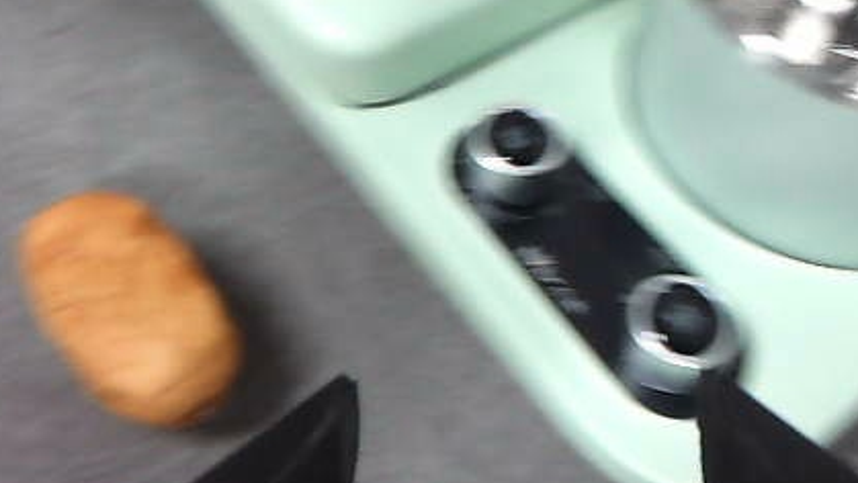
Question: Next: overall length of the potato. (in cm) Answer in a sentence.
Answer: The physical length of the potato comes to roughly 9.5 cm.

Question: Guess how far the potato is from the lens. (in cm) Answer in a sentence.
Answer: The distance from the camera to the potato comes out to 30.7 cm.

